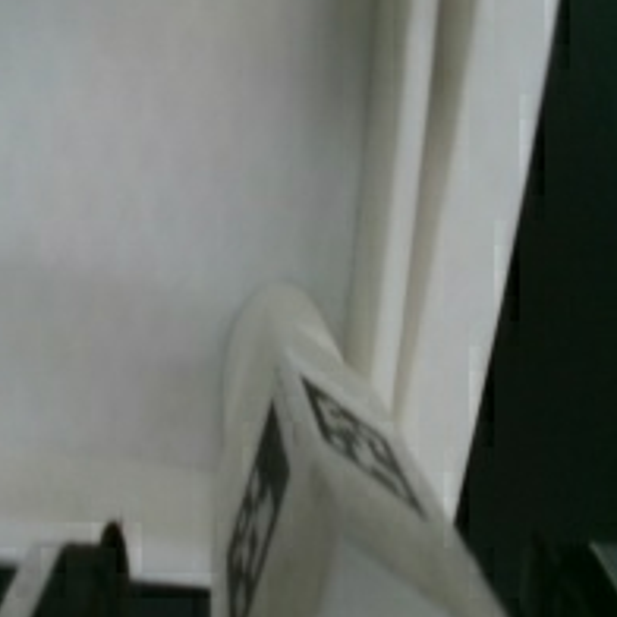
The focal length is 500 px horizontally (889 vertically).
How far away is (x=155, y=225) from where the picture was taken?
0.447 feet

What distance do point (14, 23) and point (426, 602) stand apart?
0.404ft

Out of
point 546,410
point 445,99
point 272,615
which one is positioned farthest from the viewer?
point 546,410

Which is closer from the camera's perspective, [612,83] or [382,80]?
[382,80]

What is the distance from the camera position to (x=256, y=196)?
0.460 ft

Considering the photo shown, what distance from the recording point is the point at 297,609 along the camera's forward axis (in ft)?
0.210

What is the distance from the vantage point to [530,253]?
0.161m

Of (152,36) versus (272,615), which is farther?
(152,36)

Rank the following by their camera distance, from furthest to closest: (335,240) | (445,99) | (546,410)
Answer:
(546,410)
(335,240)
(445,99)

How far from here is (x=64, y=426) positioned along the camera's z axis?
0.139 meters

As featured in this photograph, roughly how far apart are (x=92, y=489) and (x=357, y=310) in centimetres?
7.8

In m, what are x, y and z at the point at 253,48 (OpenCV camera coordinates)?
(-0.015, -0.040, 0.135)

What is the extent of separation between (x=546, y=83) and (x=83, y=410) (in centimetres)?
14.7

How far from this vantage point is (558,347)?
0.168 metres

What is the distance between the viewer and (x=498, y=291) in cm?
13.1

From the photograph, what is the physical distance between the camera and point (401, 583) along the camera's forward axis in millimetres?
61

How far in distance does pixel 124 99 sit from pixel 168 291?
0.031 m

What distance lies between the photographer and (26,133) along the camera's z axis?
127 mm

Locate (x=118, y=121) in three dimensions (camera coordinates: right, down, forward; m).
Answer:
(-0.050, -0.028, 0.131)

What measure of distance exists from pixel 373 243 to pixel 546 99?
63mm

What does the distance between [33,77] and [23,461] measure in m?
0.058

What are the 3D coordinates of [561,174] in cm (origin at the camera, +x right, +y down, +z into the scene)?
(7.9, -2.4, 15.9)

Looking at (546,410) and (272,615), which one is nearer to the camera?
(272,615)
